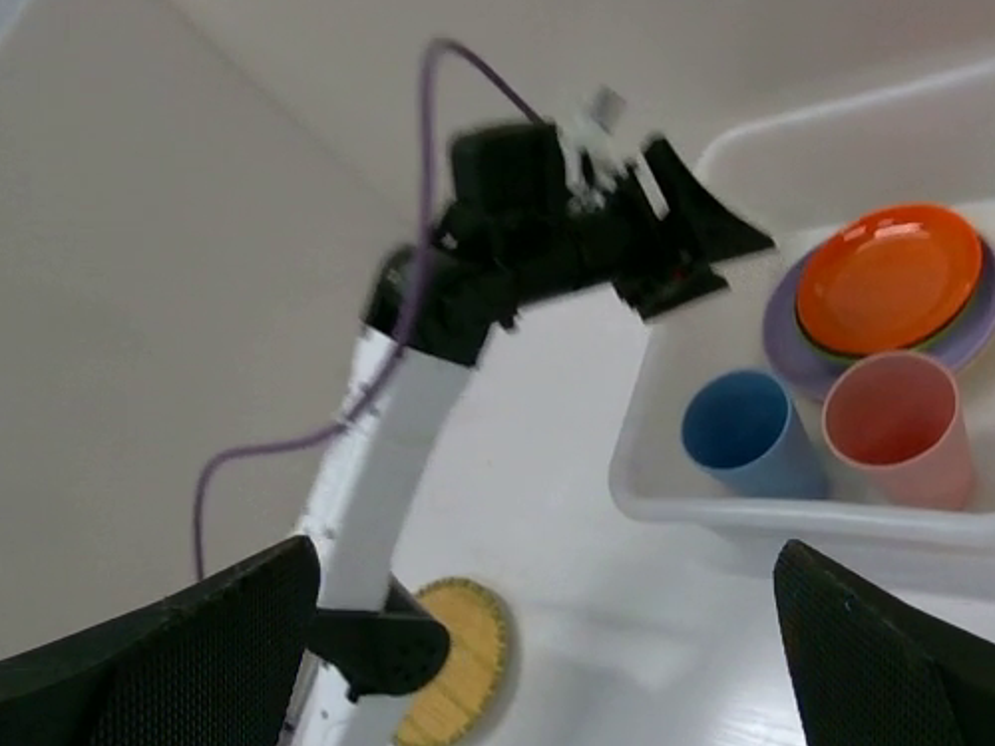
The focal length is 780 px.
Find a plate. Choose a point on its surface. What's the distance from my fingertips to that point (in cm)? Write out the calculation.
Where the fingertips would meet: pixel (543, 554), depth ≈ 14.9 cm
Plate: pixel (900, 271), depth ≈ 66.5 cm
Ahead = object depth - fingertip depth = 66.5 - 14.9 = 51.6 cm
Right of the fingertips ≈ 28.5 cm
Down from the fingertips ≈ -17.5 cm
Total distance = sqrt(ahead^2 + right^2 + down^2) = sqrt(51.6^2 + 28.5^2 + (-17.5)^2) = 61.5 cm
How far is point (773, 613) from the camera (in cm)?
63.1
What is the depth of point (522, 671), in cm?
74.7
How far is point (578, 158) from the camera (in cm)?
56.4
